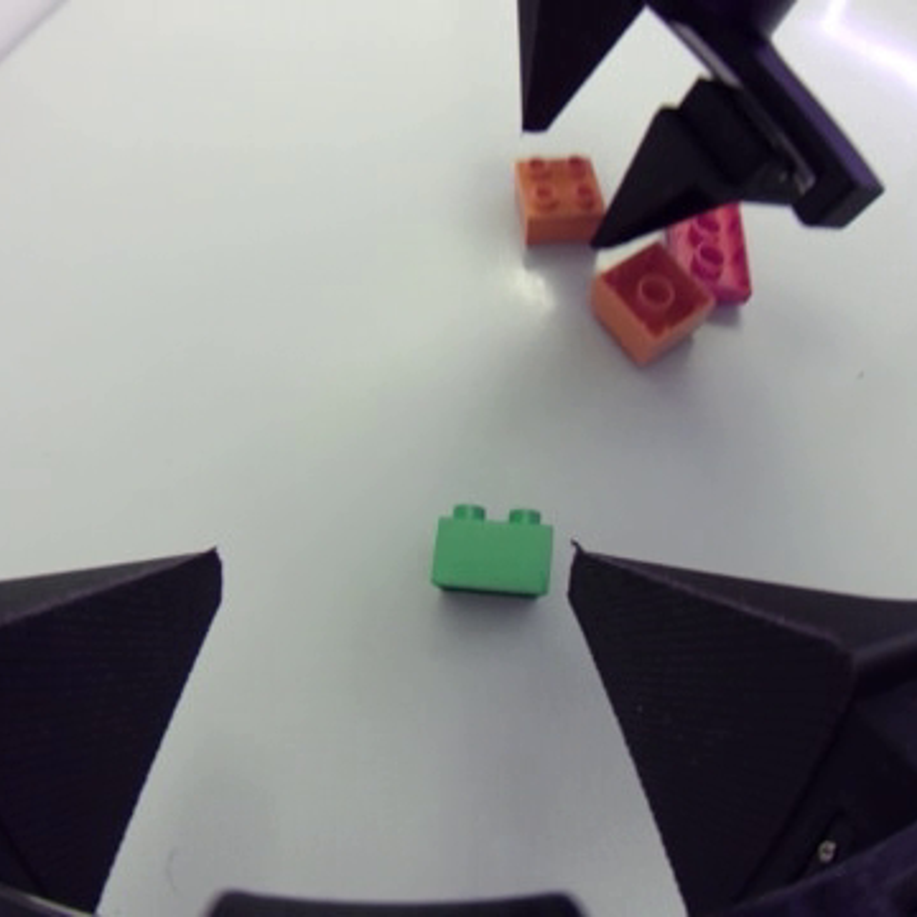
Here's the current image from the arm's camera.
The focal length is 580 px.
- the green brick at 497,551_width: 0.8 inches
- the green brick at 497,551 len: 1.3 inches
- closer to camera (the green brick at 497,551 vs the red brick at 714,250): The green brick
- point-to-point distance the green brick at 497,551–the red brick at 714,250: 5.8 inches
